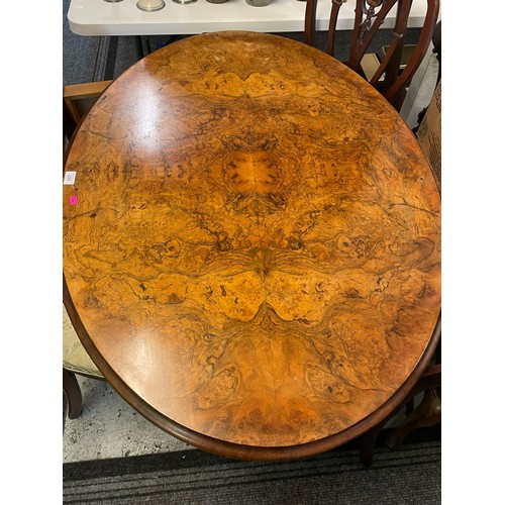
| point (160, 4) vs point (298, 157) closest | point (298, 157) |
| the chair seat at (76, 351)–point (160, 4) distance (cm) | 175 |
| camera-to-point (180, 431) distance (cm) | 183 |
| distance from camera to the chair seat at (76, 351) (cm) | 225 |
